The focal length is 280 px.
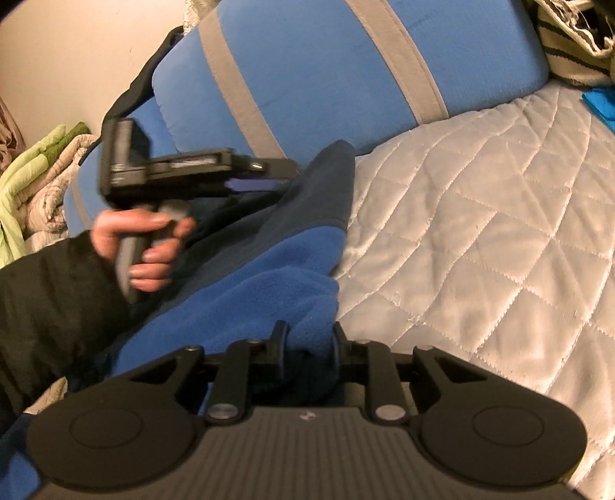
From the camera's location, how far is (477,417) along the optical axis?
0.048 metres

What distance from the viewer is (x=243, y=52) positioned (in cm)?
31.2

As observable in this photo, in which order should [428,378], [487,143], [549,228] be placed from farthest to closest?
1. [487,143]
2. [549,228]
3. [428,378]

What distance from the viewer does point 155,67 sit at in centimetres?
41.1

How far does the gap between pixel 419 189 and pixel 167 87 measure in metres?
0.446

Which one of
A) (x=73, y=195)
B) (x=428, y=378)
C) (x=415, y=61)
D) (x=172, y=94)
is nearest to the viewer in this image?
(x=428, y=378)

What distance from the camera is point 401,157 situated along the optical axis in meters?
0.261

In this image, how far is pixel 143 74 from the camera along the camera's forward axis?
1.494 feet

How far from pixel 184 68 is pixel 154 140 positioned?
16.3 cm

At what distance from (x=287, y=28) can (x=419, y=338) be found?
364 millimetres

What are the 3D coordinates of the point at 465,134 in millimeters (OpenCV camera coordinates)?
(153, -120, 227)

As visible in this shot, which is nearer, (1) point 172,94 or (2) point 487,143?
(2) point 487,143

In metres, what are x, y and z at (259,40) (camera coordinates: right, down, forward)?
(-0.061, -0.286, 0.295)

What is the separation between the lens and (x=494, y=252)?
15.0cm

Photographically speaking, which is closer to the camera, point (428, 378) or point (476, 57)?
point (428, 378)

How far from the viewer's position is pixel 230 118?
37.4cm

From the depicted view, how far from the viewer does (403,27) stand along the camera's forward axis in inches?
8.96

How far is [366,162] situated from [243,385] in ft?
0.937

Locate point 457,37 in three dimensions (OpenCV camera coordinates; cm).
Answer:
(16.5, -24.2, 21.0)

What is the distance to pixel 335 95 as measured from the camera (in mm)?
308

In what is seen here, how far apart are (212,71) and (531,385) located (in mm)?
481

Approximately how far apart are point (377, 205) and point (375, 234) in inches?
1.25
